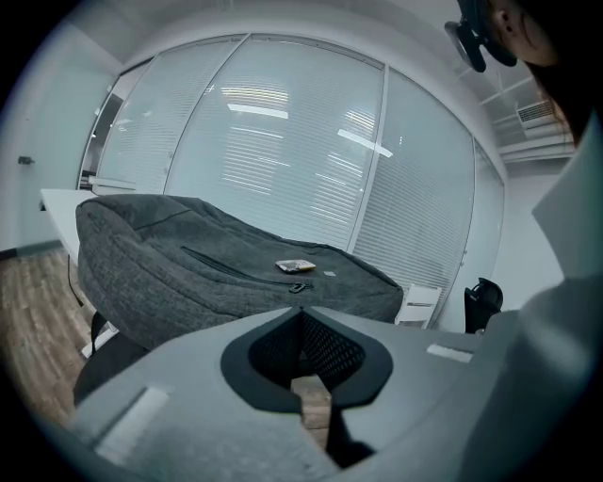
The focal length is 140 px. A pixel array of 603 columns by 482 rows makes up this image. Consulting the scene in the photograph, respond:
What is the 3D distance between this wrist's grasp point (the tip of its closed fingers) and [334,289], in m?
0.09

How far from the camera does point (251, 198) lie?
67.7cm

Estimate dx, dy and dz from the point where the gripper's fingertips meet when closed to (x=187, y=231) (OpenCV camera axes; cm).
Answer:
(-15.2, -6.3, 4.4)

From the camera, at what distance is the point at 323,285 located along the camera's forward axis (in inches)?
7.73

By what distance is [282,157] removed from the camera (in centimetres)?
65.7

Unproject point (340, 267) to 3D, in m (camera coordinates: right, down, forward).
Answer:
(0.090, 0.065, 0.304)

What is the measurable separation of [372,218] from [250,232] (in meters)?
0.65

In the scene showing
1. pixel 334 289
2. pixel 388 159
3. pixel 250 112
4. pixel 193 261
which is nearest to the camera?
pixel 193 261

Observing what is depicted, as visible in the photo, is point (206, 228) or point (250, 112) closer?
point (206, 228)

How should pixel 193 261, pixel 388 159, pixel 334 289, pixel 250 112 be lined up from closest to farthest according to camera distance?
1. pixel 193 261
2. pixel 334 289
3. pixel 250 112
4. pixel 388 159

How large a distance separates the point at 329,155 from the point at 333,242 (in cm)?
45.8

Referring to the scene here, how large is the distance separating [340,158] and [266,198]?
17.38 inches

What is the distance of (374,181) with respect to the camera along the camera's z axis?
0.69m

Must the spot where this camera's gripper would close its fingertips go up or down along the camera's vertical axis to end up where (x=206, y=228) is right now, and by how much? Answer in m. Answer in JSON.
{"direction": "up", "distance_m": 0.069}

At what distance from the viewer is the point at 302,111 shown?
62.1cm

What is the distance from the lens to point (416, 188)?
27.99 inches

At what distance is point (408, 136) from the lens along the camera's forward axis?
663mm

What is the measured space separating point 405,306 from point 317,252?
0.78 m

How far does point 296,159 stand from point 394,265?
0.82m

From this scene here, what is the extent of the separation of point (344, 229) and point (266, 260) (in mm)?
579

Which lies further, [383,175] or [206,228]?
[383,175]

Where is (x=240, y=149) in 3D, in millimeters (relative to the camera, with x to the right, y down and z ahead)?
(-308, -466, 633)

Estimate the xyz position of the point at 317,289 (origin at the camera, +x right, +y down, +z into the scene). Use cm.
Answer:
(2.2, 6.8, 18.2)

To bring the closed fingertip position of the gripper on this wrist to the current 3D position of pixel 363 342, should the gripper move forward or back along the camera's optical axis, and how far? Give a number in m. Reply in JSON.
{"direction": "back", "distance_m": 0.057}

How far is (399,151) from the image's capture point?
67.3 centimetres

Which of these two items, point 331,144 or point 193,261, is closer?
point 193,261

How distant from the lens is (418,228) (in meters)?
0.74
